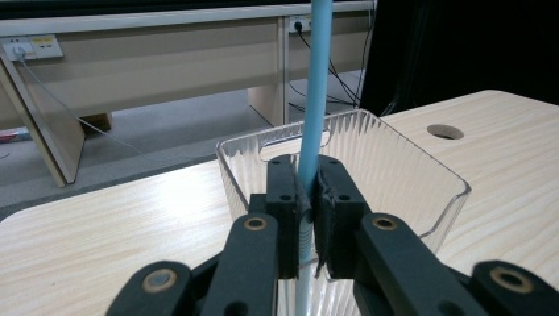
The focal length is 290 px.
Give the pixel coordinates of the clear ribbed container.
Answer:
(397, 173)

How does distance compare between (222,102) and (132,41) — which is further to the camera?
(222,102)

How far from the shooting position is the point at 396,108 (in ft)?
4.783

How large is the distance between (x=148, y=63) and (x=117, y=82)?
16.1cm

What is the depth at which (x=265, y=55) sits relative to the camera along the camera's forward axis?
5.106 feet

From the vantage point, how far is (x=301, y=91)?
212.6 cm

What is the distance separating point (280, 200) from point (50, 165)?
64.88 inches

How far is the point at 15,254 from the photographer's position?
24.5cm

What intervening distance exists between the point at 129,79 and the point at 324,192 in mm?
1475

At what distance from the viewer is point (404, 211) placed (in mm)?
189

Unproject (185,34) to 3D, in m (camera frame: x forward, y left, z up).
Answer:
(1.324, 0.438, 0.575)

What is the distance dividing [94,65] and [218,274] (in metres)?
1.475

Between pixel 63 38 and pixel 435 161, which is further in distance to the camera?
pixel 63 38

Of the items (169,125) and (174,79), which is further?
(169,125)

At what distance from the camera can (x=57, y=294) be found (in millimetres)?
212

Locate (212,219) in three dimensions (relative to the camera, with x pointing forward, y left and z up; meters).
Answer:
(0.278, 0.064, -0.059)

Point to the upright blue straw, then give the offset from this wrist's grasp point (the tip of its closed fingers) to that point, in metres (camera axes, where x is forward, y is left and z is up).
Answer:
(317,99), offset (-0.023, -0.002, 0.026)

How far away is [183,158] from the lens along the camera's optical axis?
163.5 centimetres

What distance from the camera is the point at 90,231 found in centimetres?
26.7
